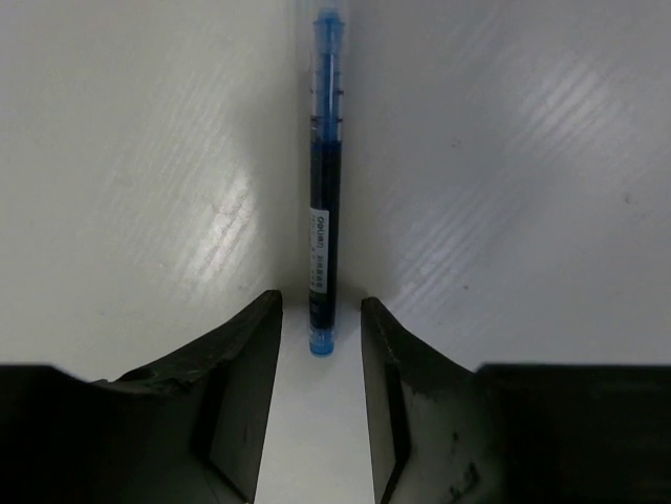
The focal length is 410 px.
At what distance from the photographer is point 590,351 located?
0.16 metres

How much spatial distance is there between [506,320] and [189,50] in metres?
0.14

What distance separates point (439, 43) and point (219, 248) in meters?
0.10

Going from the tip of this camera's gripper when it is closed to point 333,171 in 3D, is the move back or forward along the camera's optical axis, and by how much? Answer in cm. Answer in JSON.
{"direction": "back", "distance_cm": 2.3}

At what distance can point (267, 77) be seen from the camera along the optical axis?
120mm

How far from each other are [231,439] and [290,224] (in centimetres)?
7.4

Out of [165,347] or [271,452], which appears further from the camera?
[271,452]

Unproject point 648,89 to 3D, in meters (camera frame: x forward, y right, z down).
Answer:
(0.122, 0.093, -0.049)

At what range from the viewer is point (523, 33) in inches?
4.54

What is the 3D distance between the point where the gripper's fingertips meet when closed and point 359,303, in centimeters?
1.5

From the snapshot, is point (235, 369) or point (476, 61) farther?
point (476, 61)

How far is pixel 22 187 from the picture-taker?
0.439ft

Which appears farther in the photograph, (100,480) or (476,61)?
(476,61)

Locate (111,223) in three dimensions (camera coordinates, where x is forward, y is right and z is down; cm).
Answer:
(13.9, -7.6, -1.1)

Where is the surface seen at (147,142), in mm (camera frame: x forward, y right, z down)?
(128, -59, -35)

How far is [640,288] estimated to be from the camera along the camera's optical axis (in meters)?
0.15

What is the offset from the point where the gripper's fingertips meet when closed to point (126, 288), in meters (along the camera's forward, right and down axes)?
(0.000, -0.070, -0.005)

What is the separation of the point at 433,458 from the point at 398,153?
0.10 metres

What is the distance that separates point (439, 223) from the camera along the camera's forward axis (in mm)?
139

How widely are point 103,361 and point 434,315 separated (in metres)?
0.13

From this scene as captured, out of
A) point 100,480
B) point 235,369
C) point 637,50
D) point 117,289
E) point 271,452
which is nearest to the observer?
point 100,480

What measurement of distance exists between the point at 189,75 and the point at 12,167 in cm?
6.7

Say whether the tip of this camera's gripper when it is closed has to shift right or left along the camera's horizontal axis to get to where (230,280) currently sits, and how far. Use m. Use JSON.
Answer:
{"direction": "left", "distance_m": 0.032}

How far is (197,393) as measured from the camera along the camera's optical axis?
64 millimetres

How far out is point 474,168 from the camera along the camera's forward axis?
0.431 feet

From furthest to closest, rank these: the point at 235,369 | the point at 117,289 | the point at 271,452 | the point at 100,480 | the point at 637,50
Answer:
the point at 271,452
the point at 117,289
the point at 637,50
the point at 235,369
the point at 100,480

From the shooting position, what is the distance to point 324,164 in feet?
0.41
